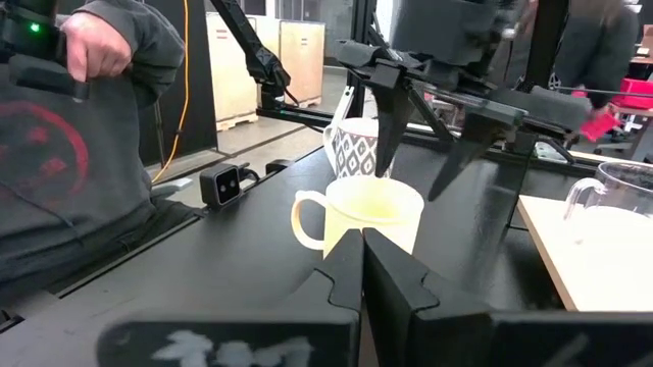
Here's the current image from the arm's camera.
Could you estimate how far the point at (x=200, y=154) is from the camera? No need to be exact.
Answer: 322cm.
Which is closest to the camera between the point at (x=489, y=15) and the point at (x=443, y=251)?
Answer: The point at (x=489, y=15).
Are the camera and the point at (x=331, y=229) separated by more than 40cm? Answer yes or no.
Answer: No.
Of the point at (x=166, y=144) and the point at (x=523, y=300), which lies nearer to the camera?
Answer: The point at (x=523, y=300).
